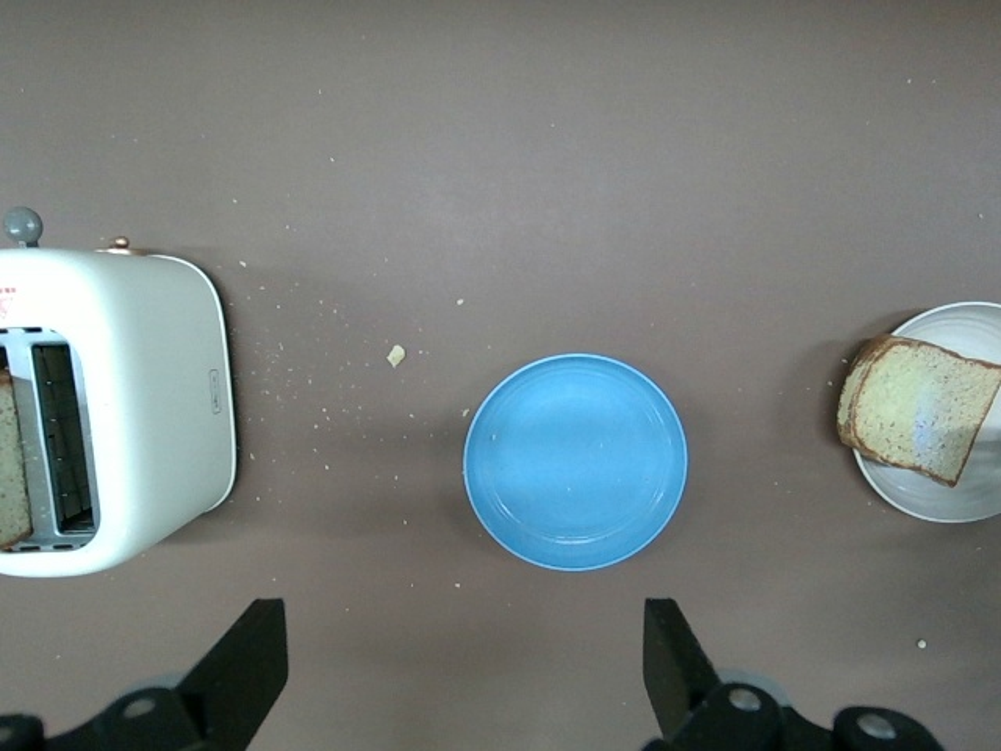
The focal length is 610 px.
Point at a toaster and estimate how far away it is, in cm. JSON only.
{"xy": [113, 332], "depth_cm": 39.2}
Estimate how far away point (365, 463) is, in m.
0.562
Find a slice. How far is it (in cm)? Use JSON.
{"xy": [915, 402], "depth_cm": 51.6}
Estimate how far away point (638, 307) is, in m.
0.541
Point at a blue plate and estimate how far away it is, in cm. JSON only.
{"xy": [574, 460], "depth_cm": 55.6}
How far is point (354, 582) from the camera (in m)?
0.578
